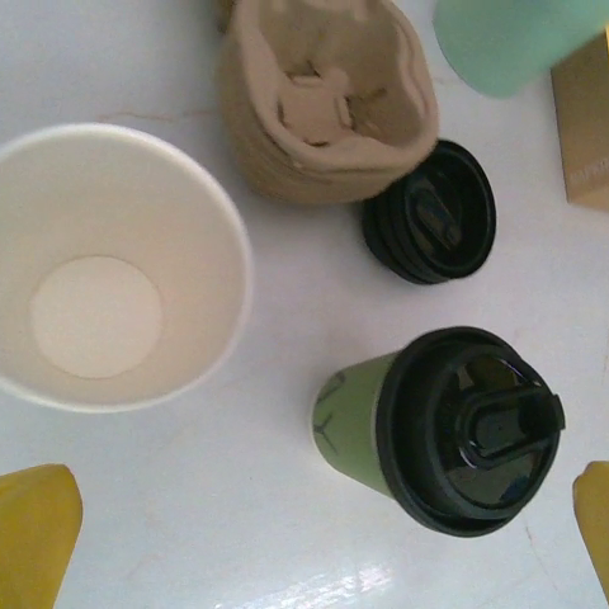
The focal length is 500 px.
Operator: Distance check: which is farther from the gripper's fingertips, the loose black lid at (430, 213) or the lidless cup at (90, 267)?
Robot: the loose black lid
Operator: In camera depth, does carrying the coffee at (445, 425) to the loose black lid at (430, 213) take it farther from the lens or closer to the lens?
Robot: farther
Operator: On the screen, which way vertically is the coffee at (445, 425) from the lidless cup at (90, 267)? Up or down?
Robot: down
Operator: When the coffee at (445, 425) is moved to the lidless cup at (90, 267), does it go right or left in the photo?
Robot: left
